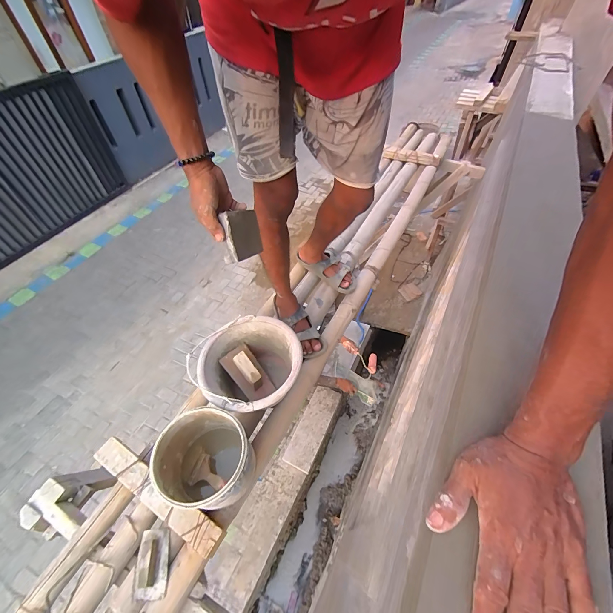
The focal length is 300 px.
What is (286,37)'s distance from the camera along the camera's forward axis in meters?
0.386

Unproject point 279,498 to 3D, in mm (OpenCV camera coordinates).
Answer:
(-172, 1199, 1854)

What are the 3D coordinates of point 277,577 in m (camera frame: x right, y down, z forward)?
(-0.178, 1.658, 1.811)

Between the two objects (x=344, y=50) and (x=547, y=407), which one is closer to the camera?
(x=547, y=407)

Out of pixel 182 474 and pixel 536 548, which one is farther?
pixel 182 474

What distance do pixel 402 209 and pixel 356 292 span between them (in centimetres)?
52.9

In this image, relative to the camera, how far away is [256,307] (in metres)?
2.753

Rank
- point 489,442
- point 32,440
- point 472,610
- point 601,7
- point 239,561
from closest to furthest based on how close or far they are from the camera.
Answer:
1. point 472,610
2. point 489,442
3. point 601,7
4. point 239,561
5. point 32,440

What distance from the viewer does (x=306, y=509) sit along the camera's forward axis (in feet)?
6.735

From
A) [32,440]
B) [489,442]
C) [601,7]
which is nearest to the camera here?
[489,442]

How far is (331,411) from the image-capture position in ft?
6.680

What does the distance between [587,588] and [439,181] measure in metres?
1.773

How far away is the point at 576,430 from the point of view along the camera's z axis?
0.782 ft

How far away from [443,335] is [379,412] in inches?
74.42

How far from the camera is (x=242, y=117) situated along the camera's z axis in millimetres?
502

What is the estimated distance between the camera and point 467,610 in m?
0.226

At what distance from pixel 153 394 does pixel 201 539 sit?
194.5 cm

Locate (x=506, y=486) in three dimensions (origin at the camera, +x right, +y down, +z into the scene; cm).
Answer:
(16.6, 14.9, 24.6)

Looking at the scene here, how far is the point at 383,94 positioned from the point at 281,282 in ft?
1.605

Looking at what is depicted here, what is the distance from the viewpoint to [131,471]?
2.252 feet

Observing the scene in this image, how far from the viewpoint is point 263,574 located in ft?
5.488

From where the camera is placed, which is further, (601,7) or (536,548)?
(601,7)

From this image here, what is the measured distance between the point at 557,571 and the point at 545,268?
0.377m
